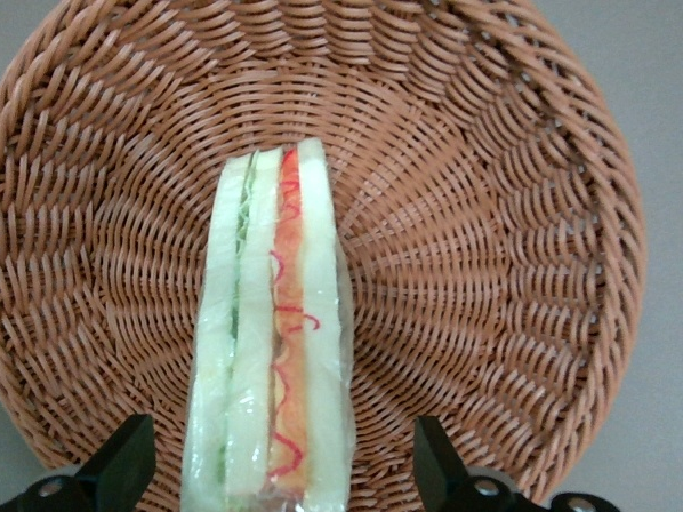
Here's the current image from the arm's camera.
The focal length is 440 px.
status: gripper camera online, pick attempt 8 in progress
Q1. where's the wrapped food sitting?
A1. In the round basket

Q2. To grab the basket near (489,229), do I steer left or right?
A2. Right.

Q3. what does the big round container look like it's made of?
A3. Woven wicker or rattan

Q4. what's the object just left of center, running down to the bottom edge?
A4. It's a sandwich in clear plastic wrap.

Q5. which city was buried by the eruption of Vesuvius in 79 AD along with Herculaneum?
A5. Pompeii was buried in that eruption.

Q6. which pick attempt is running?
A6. Pick attempt 8 is in progress.

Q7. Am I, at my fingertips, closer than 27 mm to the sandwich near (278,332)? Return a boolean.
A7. False

